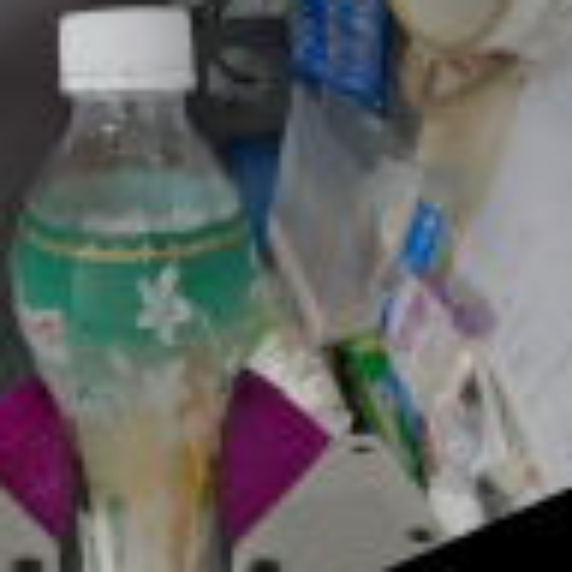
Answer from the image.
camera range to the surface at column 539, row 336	9.4 in
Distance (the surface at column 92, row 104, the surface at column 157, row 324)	1.8 in
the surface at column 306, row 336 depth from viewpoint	16.0 in
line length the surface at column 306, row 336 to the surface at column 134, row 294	12.6 in
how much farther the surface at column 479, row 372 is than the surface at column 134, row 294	7.3 in
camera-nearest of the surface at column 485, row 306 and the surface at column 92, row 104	the surface at column 92, row 104
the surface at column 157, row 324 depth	3.8 in
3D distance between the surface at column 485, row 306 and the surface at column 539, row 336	1.8 in
